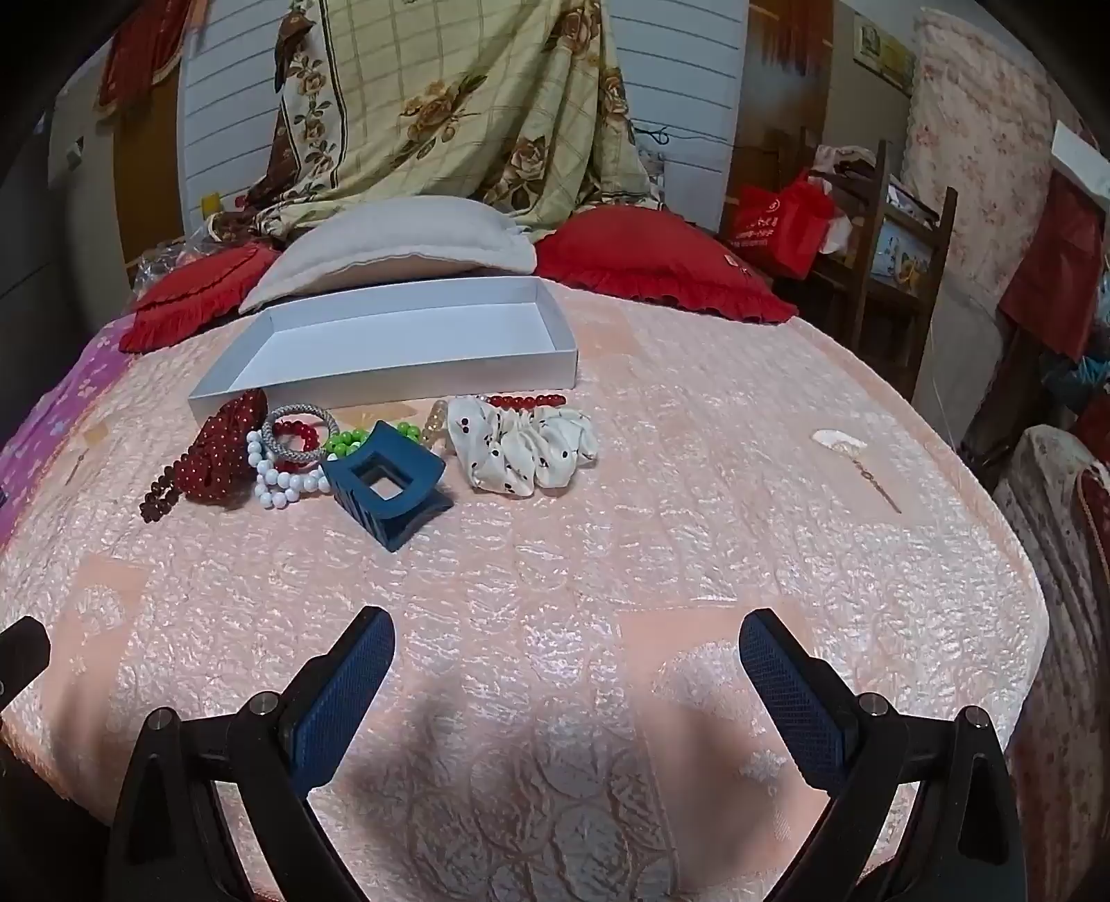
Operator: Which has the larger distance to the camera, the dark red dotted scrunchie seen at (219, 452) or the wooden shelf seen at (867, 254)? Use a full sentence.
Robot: Comparing the dark red dotted scrunchie seen at (219, 452) with the wooden shelf seen at (867, 254), the object at greater depth is the wooden shelf.
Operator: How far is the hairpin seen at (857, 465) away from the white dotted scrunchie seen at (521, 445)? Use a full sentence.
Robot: A string stretched from the hairpin seen at (857, 465) to the white dotted scrunchie seen at (521, 445) would measure 27.1 centimeters.
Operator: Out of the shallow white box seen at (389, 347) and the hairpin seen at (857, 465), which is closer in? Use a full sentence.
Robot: Out of the shallow white box seen at (389, 347) and the hairpin seen at (857, 465), closest to the camera is the hairpin.
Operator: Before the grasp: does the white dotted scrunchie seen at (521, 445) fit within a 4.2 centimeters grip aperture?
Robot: nope
